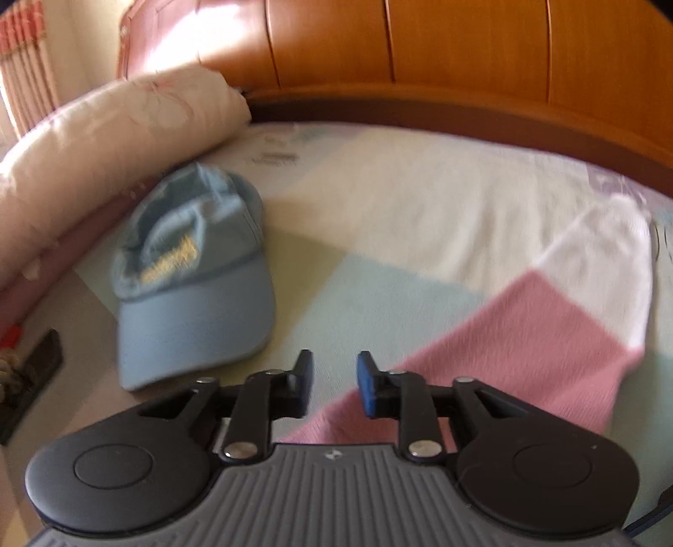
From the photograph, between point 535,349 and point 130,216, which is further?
point 130,216

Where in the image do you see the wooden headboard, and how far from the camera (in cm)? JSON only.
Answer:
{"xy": [421, 46], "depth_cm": 37.2}

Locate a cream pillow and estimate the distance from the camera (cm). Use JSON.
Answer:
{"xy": [118, 139], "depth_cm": 34.9}

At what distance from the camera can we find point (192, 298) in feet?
0.705

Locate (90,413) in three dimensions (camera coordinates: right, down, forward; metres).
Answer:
(-0.204, 0.109, 0.188)

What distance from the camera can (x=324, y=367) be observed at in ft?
0.655

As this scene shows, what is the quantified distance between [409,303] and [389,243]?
0.226ft

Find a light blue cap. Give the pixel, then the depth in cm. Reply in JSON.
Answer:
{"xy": [194, 286], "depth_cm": 22.2}

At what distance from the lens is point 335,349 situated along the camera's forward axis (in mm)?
208

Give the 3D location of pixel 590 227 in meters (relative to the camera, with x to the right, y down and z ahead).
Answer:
(0.257, -0.056, 0.232)

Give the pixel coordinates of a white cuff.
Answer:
(610, 253)

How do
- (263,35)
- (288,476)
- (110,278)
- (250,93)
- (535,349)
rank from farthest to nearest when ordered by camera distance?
(250,93) > (263,35) > (110,278) > (535,349) > (288,476)

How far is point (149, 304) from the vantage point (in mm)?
215

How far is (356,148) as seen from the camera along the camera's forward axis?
42.3cm

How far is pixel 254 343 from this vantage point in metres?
0.211

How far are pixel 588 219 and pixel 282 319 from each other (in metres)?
0.316

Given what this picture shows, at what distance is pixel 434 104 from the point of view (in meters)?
0.415

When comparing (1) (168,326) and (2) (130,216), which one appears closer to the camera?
(1) (168,326)

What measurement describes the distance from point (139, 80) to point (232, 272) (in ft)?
1.586

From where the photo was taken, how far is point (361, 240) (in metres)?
0.280

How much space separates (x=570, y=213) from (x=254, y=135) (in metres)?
0.541
